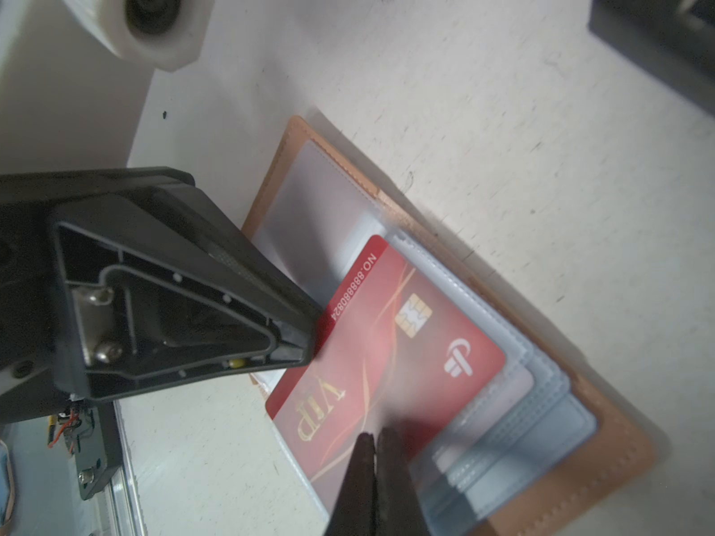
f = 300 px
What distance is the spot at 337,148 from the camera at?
approx. 126 millimeters
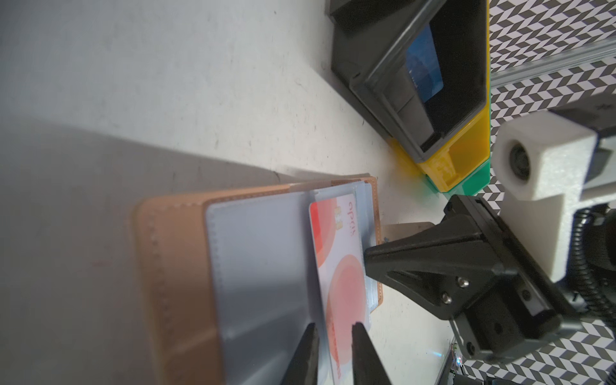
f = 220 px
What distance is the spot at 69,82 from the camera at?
approx. 51 millimeters
